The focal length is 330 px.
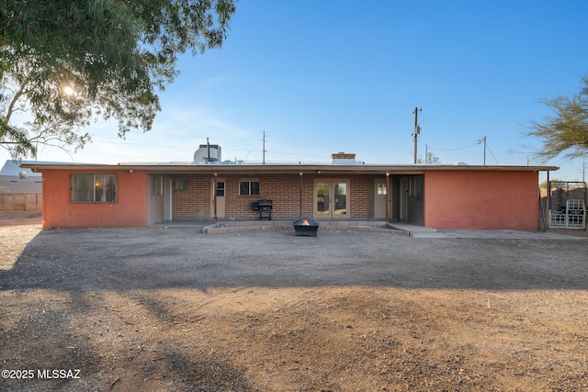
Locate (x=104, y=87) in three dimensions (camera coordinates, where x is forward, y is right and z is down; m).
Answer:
(7.92, -4.53, -2.59)

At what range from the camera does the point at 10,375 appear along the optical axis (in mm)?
2652

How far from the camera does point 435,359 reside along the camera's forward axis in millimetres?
2939

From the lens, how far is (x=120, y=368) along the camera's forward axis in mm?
2762

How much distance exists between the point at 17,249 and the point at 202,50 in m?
7.15

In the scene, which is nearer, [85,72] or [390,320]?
[390,320]

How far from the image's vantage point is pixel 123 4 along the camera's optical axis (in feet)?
15.6

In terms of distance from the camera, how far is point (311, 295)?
4.76 metres

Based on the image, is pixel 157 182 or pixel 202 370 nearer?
pixel 202 370

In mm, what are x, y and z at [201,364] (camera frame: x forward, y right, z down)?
(2828, -787, 1441)

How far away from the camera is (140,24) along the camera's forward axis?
16.7ft

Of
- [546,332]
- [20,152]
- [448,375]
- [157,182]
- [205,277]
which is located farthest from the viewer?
[157,182]

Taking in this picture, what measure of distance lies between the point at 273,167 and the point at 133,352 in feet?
36.1

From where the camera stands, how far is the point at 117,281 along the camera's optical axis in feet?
18.2

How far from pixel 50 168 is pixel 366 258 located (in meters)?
13.2

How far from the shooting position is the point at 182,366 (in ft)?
9.18

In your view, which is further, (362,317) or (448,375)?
(362,317)

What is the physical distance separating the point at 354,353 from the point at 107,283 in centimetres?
434

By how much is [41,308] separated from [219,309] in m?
2.24

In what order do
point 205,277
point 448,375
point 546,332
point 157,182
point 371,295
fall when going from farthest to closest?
point 157,182
point 205,277
point 371,295
point 546,332
point 448,375

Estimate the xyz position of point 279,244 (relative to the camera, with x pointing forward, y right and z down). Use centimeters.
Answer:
(969, -42, 142)

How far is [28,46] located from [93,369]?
4280 millimetres

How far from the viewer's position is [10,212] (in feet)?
77.4
